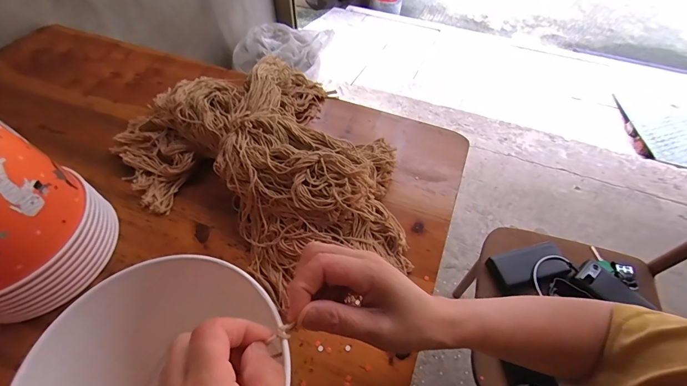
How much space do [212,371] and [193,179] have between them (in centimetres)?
33.6

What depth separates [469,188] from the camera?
4.367 feet

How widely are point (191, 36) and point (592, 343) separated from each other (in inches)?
47.42

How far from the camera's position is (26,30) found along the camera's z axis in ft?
2.148

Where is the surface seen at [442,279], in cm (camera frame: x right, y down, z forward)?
(32.6, 28.6, 109.8)

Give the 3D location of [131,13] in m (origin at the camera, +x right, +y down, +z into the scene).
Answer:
(-0.539, -0.459, 0.849)

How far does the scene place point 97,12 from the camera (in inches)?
30.24

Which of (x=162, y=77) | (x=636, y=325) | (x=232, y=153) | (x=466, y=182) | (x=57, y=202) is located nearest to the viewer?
(x=636, y=325)

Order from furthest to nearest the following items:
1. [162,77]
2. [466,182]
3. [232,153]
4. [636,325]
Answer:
[466,182] > [162,77] > [232,153] > [636,325]

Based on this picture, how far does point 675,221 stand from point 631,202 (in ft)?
0.456

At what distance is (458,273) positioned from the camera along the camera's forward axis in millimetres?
1114

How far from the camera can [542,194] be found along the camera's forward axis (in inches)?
50.10

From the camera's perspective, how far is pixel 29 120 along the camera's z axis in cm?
50.9

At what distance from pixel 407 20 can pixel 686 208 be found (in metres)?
1.921

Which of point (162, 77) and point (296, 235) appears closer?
point (296, 235)

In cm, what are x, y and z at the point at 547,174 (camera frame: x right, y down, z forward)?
(82.7, -7.3, 135.1)

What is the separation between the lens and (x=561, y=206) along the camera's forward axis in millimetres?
1257

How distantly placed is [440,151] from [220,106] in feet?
1.031

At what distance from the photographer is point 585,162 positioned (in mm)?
1378

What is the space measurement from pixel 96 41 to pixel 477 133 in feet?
4.450

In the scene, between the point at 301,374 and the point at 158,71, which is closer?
the point at 301,374

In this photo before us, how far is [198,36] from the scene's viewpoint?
42.39 inches

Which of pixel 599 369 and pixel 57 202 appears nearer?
pixel 599 369
